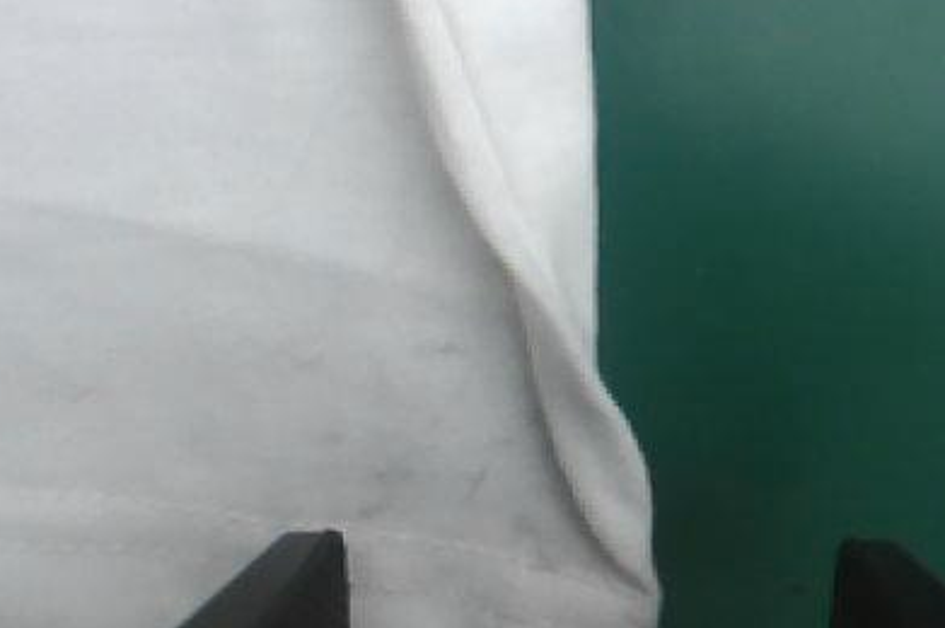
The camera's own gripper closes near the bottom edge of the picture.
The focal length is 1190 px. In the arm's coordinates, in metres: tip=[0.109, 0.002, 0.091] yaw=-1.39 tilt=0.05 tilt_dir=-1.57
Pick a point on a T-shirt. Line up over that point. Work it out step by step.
T-shirt: at (146, 221)
Where the gripper would land: (583, 543)
Gap right in the image ~ -0.045 m
Gap up in the image ~ 0.038 m
Image right, in the arm's axes = (cos(yaw), sin(yaw)) = (cos(-1.39), sin(-1.39)) = (0.180, -0.984)
Image up, in the arm's axes = (-sin(yaw), cos(yaw)) = (0.984, 0.180)
Move = gap right * image right + gap up * image up = -0.045 * (0.180, -0.984) + 0.038 * (0.984, 0.180) = (0.029, 0.051) m
Target = tip + move = (0.109, 0.002) + (0.029, 0.051) = (0.138, 0.053) m
Distance to move = sqrt(0.029**2 + 0.051**2) = 0.059 m
Lined up before moving (within 0.02 m)? 0.059 >= 0.02, so no
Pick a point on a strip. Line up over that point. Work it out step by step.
Strip: at (532, 100)
Where the gripper would land: (583, 543)
Gap right in the image ~ -0.005 m
Gap up in the image ~ 0.051 m
Image right, in the arm's axes = (cos(yaw), sin(yaw)) = (cos(-1.39), sin(-1.39)) = (0.180, -0.984)
Image up, in the arm's axes = (-sin(yaw), cos(yaw)) = (0.984, 0.180)
Move = gap right * image right + gap up * image up = -0.005 * (0.180, -0.984) + 0.051 * (0.984, 0.180) = (0.049, 0.014) m
Target = tip + move = (0.109, 0.002) + (0.049, 0.014) = (0.158, 0.016) m
Distance to move = sqrt(0.049**2 + 0.014**2) = 0.051 m
Lined up before moving (within 0.02 m)? 0.051 >= 0.02, so no
